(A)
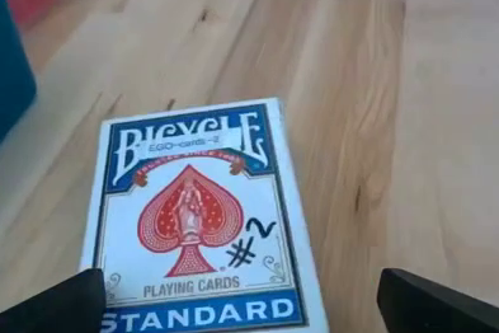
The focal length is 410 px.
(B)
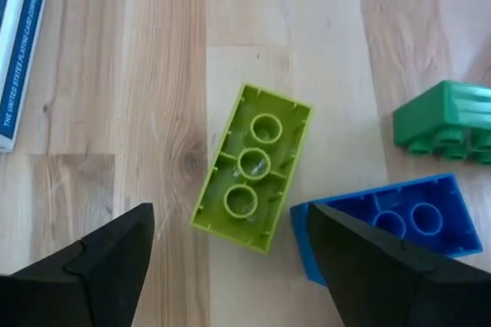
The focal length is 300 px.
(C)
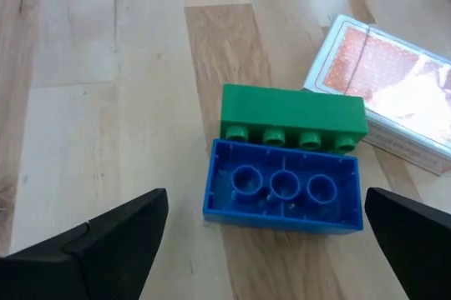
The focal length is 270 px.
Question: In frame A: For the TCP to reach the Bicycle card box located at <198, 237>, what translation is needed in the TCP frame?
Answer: 0.014 m to the left, 0.010 m up, 0.010 m forward

